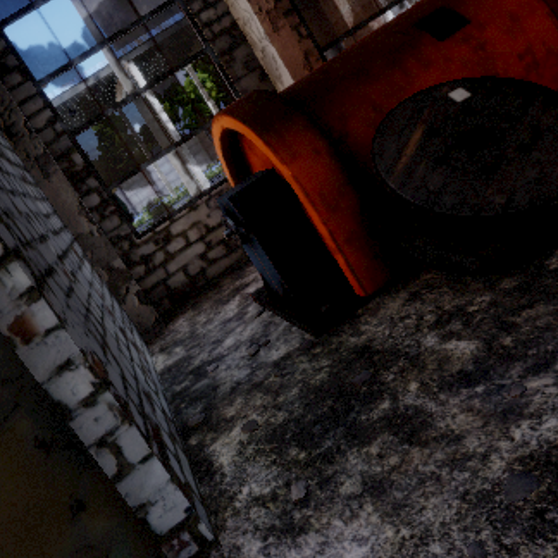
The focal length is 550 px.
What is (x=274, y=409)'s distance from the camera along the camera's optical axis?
15.7ft

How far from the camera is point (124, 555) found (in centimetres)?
310

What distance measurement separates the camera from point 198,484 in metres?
4.32

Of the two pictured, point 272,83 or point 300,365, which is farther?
point 272,83

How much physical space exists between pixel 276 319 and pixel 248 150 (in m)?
2.08

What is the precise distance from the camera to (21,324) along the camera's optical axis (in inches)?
116

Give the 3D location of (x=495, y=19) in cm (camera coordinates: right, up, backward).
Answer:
(214, 266, -593)

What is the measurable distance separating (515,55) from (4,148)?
5795 millimetres

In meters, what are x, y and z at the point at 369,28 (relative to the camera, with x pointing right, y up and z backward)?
(5.00, 14.65, -32.68)

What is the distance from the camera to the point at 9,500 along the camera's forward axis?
8.39 ft

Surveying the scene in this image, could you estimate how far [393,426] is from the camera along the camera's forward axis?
3.90 meters

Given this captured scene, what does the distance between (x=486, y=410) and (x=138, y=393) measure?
2.44 meters

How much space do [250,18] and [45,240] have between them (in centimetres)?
587

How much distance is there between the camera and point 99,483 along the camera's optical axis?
10.3 feet

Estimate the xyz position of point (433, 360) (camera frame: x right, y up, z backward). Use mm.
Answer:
(1090, -591, -4323)

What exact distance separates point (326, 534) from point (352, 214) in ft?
9.67

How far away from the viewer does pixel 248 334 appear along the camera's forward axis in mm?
6655

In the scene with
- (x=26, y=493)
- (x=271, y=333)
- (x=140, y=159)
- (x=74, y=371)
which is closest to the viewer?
(x=26, y=493)

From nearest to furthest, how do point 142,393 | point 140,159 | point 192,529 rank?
point 192,529, point 142,393, point 140,159

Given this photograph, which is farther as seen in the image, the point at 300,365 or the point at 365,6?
the point at 365,6

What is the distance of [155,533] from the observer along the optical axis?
3371mm

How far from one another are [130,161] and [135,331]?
48815 mm
